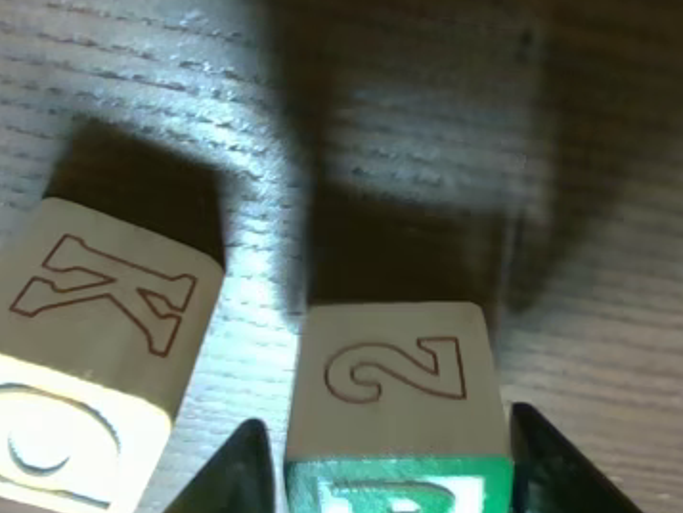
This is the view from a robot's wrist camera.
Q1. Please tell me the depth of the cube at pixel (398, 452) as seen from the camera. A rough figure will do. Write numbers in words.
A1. eight centimetres

